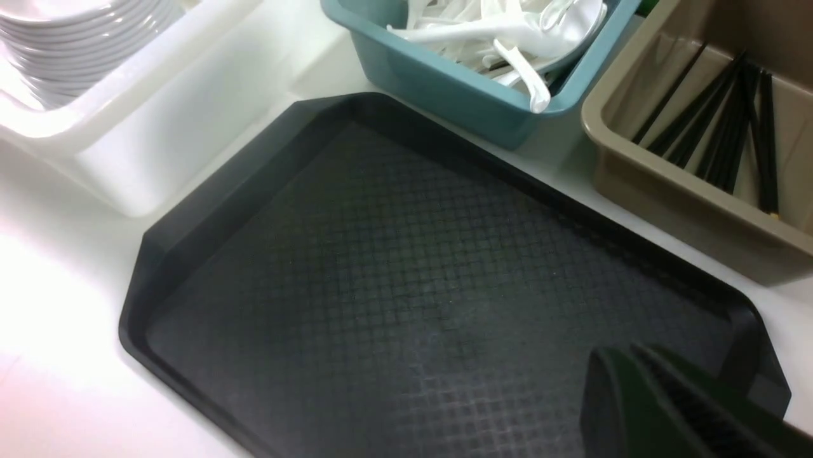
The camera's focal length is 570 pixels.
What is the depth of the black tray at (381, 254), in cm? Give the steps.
Physical span ≈ 44.1 cm
Opposite edges: (132, 275), (711, 275)
Span in pixels = 711 - 132 = 579 px
Distance from the camera = focal length · physical span / span in pixels = 570 · 44.1 / 579 = 43.4 cm
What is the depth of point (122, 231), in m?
0.460
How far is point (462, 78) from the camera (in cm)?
44.2
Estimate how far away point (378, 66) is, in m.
0.510
